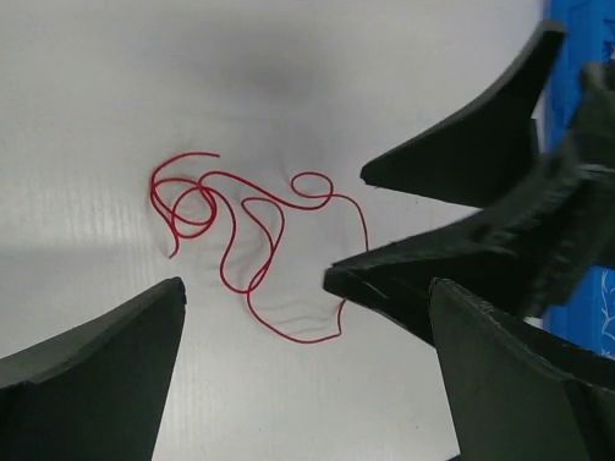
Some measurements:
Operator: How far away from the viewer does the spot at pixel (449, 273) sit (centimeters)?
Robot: 17.8 centimeters.
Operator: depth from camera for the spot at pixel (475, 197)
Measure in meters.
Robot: 0.267 meters.
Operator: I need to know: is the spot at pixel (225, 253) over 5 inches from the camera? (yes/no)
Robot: Yes.
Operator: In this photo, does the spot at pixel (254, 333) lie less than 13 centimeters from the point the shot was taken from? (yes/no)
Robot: No.
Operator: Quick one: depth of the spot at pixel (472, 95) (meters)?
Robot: 0.441 meters.
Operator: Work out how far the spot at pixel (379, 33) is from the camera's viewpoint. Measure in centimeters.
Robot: 37.5 centimeters.
